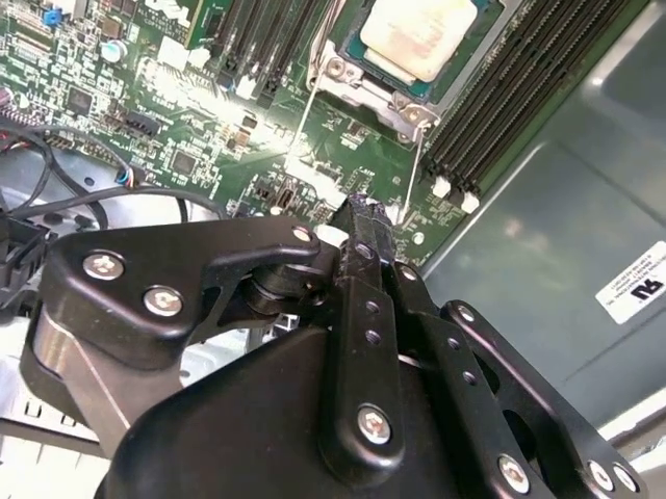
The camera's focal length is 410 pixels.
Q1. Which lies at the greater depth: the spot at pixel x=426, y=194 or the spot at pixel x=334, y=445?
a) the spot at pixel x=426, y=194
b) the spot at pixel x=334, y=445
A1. a

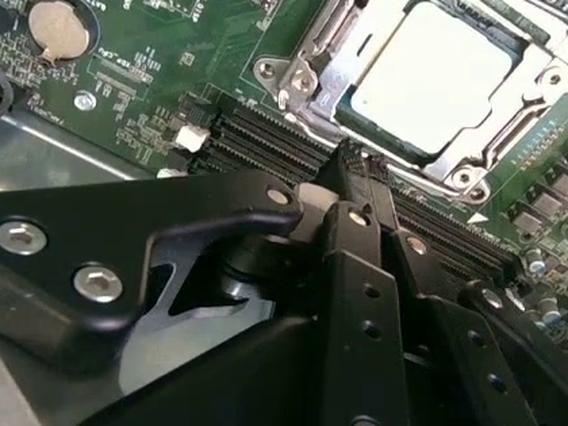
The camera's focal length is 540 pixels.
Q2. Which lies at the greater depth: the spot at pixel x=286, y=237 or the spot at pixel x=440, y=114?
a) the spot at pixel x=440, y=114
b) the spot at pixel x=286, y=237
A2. a

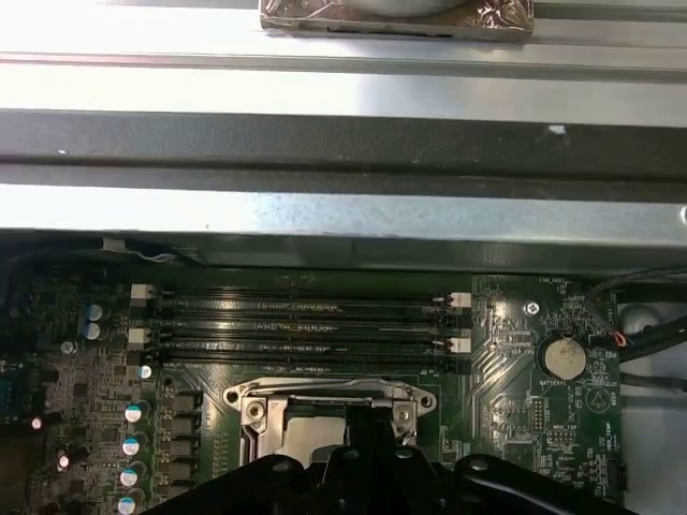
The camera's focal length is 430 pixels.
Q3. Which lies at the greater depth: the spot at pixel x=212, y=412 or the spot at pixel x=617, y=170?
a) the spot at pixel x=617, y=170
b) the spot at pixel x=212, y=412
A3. b

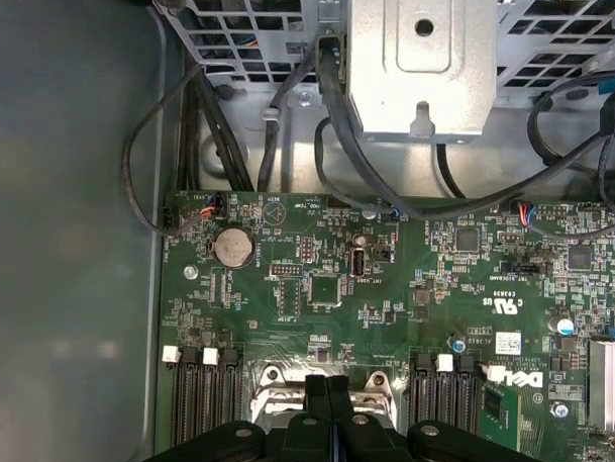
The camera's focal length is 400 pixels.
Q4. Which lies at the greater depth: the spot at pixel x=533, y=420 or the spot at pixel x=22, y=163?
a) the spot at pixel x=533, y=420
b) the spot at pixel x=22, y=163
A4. a

